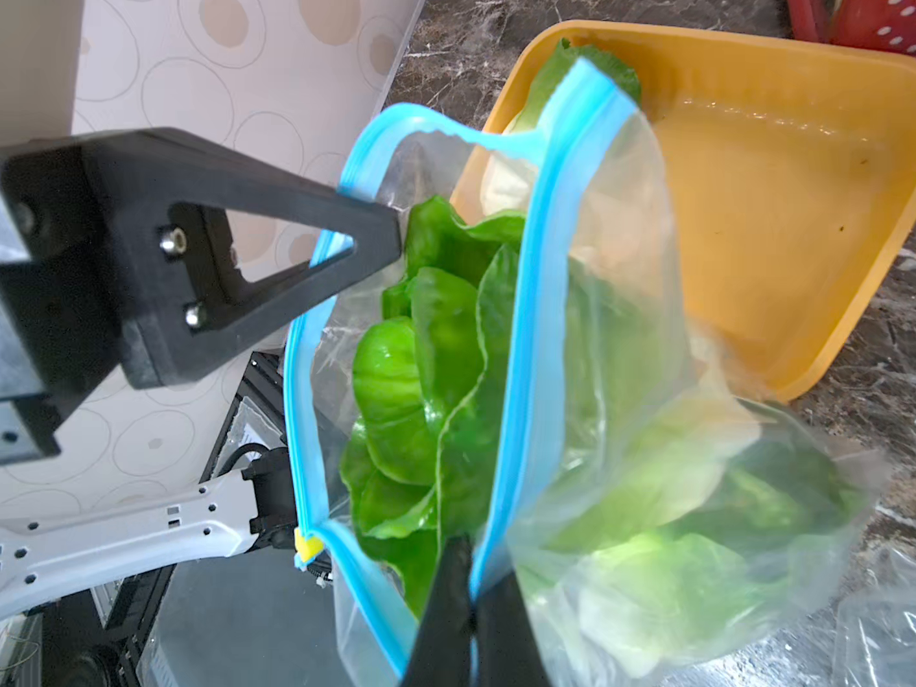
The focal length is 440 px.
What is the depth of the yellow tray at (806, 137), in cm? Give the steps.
True span: about 27.6 cm
Edges: (628, 24), (891, 265)
Apparent span = sqrt((891 - 628)^2 + (265 - 24)^2) = 357 px
Depth = focal length * true span / apparent span = 440 * 27.6 / 357 = 34.0 cm
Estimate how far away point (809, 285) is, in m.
0.346
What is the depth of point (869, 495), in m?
0.303
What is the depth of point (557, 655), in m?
0.112
